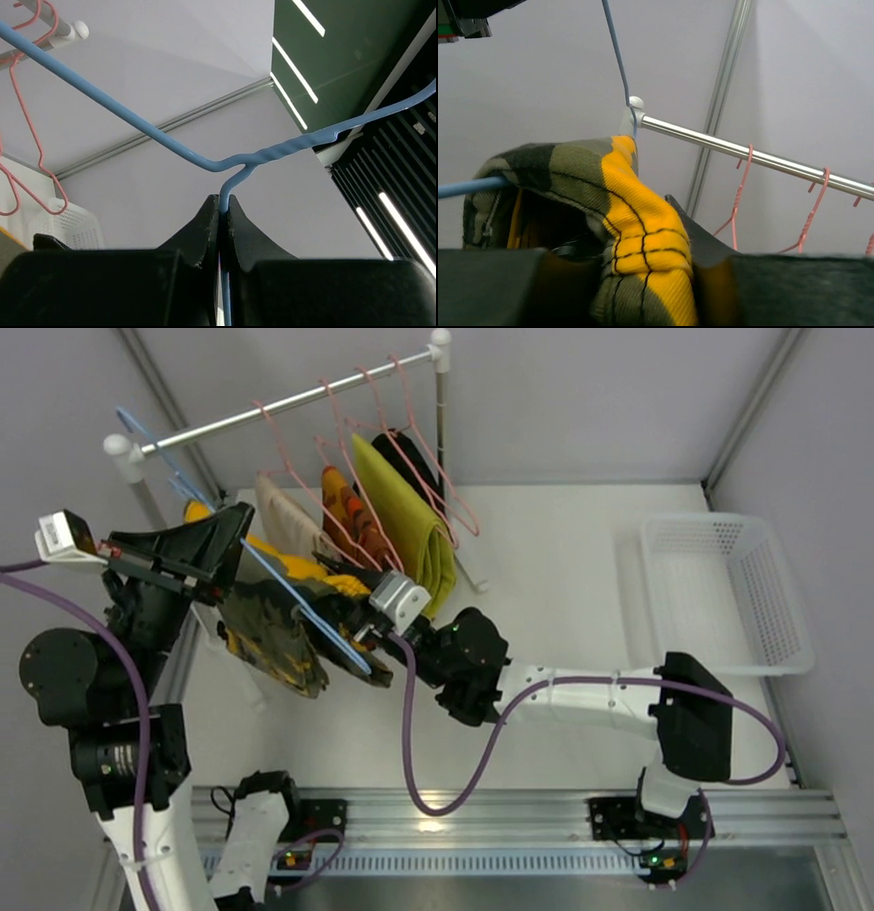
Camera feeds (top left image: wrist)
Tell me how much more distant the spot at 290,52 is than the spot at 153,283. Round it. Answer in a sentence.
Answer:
The camera's distance to the spot at 290,52 is greater than its distance to the spot at 153,283 by 138 centimeters.
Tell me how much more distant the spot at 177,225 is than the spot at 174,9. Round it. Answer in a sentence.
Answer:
The camera's distance to the spot at 177,225 is greater than its distance to the spot at 174,9 by 29 centimeters.
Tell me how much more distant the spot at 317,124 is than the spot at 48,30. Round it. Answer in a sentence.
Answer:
The camera's distance to the spot at 317,124 is greater than its distance to the spot at 48,30 by 165 centimeters.
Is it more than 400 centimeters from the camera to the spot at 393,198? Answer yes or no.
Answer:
no
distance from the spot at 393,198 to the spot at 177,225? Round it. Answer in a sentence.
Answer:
The spot at 393,198 and the spot at 177,225 are 244 centimeters apart.
